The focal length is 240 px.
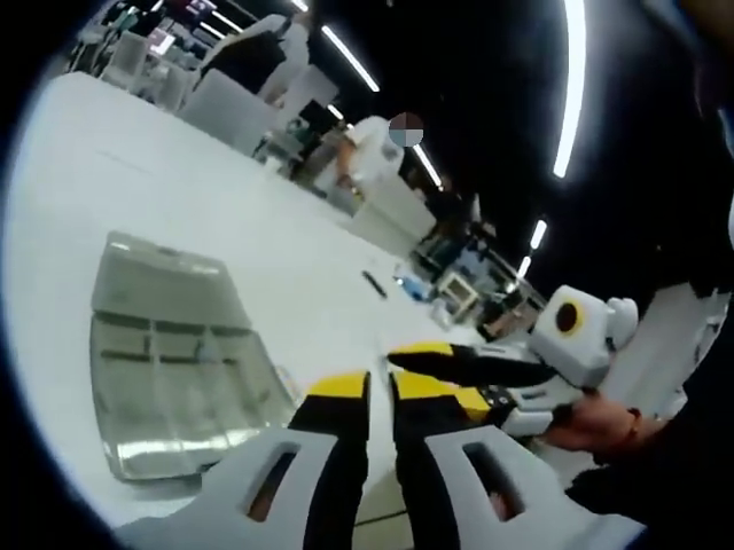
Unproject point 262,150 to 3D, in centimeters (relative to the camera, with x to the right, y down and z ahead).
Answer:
(-139.0, -140.2, 247.7)

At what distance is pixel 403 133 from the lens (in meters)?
1.521

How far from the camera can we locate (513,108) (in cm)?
217.4

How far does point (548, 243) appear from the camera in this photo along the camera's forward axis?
3.890 metres

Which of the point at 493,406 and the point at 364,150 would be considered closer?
the point at 493,406

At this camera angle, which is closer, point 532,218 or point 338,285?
point 338,285

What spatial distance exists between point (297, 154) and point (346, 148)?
66.80 inches

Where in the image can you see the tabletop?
(138,185)

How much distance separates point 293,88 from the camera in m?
3.423

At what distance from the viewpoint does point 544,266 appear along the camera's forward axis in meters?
4.483

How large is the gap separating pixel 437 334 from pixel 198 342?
2.562ft

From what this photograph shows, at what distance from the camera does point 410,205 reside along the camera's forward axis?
137.2 cm

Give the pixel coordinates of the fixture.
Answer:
[172,367]

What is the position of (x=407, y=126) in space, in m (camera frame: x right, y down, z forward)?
(0.215, -0.983, 1.505)

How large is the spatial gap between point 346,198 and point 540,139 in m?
2.620

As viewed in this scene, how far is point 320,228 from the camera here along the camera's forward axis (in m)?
0.855

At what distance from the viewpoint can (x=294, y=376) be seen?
0.838ft

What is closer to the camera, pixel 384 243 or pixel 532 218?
pixel 384 243

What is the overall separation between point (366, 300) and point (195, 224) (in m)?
0.431
